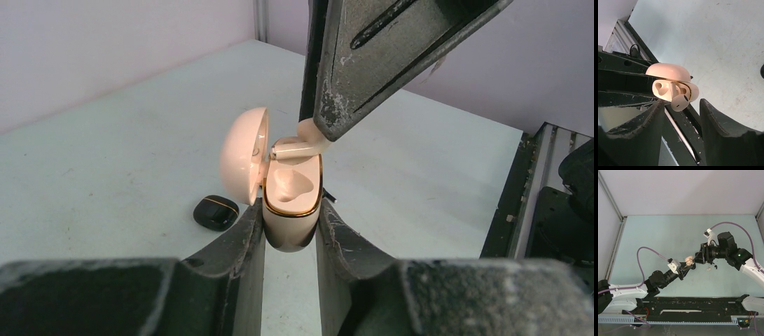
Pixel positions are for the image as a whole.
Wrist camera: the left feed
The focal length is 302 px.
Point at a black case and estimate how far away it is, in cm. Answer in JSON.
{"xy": [216, 212], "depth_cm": 36.9}
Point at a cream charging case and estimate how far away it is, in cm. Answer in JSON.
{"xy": [292, 203], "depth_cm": 10.8}
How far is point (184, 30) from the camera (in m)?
0.684
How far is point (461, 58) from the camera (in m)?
0.608
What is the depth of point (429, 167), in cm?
47.6
